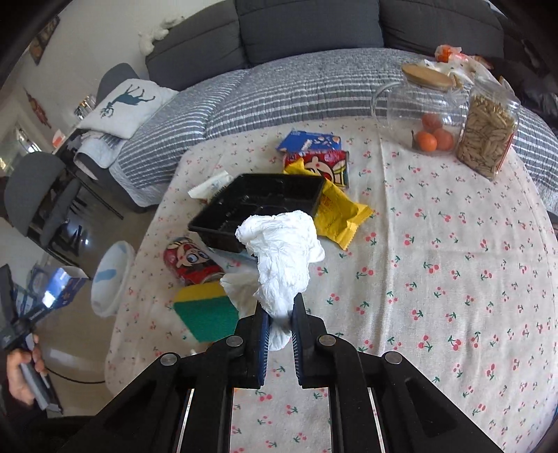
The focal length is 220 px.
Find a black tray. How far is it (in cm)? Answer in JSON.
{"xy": [254, 194], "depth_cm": 26.4}
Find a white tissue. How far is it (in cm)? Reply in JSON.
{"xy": [285, 244], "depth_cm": 11.9}
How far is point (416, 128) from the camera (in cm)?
24.2
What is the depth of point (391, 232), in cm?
22.1
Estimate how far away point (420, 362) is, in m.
0.147
